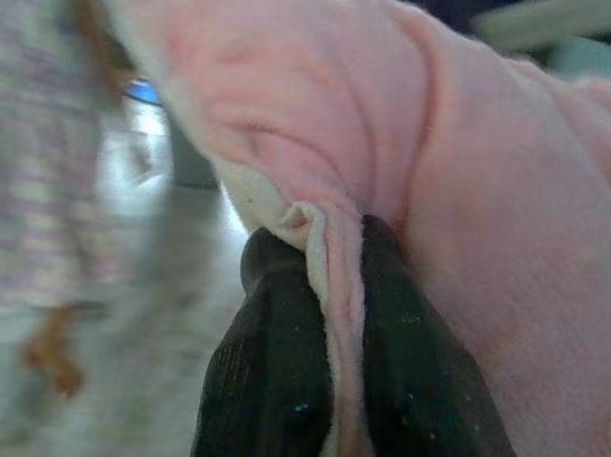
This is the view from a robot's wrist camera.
### Estimate how far from the lens the spot at (10, 229) is. Answer in a sentence.
That's 34.7 in.

### Is the spot at (489, 134) more than 2 in from where the picture was taken?
Yes

### Tell me the distance between the spot at (489, 134) and the spot at (530, 128). Tell me briefly.
Straight line: 0.3 in.

### Is the spot at (609, 379) set back farther from the camera than the spot at (430, 102)?
No

### Tell me the distance from the camera to the spot at (512, 178). Tell me briefly.
Around 3.6 in.

